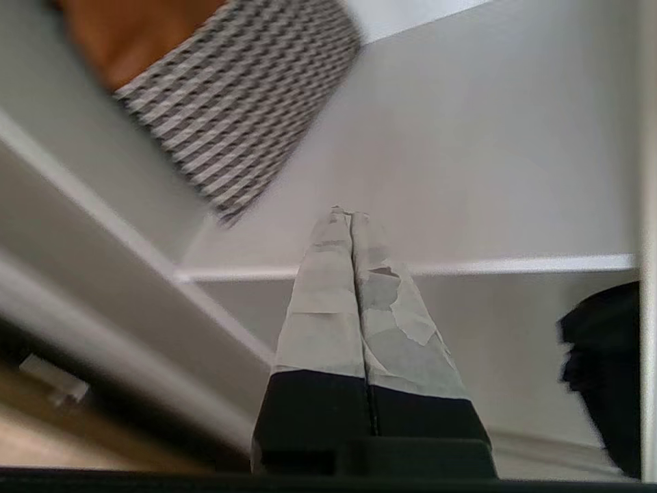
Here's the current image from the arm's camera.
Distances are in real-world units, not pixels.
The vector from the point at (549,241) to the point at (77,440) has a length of 613mm.
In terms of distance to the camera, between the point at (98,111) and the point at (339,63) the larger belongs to the point at (339,63).
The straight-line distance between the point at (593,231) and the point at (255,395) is 530mm.
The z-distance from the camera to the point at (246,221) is 548mm.
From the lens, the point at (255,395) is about 692mm away.
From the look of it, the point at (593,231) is 349mm from the camera.
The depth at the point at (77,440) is 570mm.
